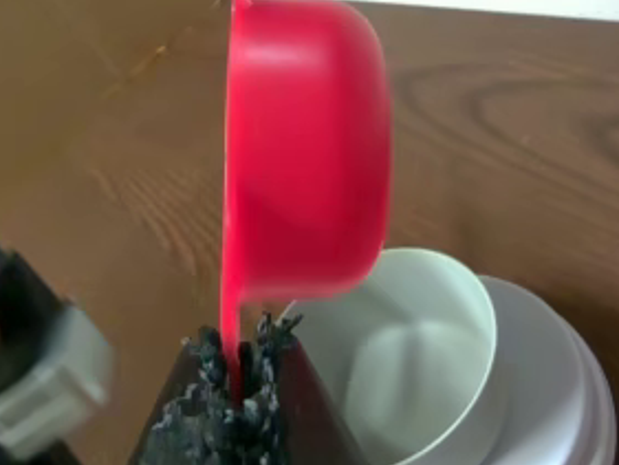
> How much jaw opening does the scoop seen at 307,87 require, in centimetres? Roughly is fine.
Somewhere near 2 cm.
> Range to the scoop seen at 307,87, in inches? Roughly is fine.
About 4 in from the camera.
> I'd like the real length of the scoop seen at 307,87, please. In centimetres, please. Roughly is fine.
I'd put the scoop seen at 307,87 at 4 cm.
